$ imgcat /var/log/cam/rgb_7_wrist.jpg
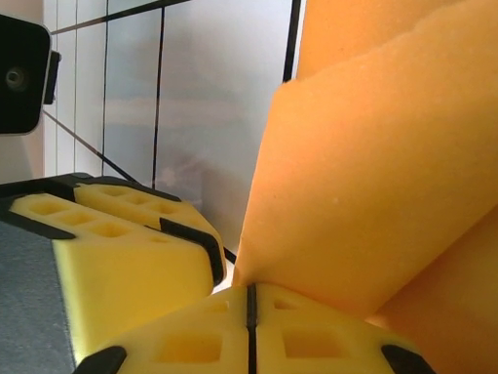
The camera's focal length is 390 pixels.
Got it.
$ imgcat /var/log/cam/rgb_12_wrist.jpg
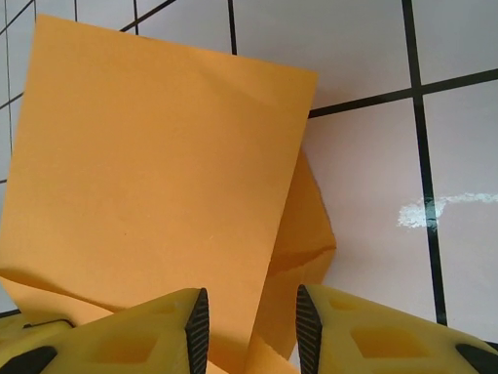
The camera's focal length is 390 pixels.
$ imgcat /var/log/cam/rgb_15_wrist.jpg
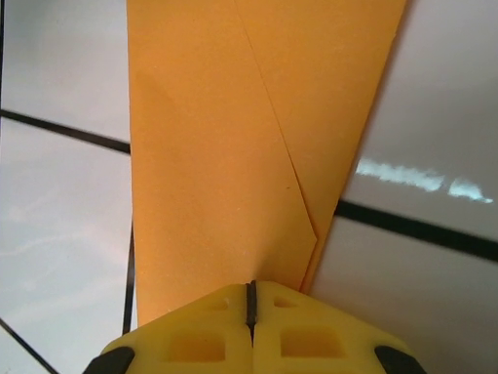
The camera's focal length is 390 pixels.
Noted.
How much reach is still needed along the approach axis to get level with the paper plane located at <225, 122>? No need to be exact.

2 centimeters

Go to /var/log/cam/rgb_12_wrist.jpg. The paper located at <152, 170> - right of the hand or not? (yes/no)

No

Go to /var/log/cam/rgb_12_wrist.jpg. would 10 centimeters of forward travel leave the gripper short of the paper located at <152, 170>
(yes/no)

No

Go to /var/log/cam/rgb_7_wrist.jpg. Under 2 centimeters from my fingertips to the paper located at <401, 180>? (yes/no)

No

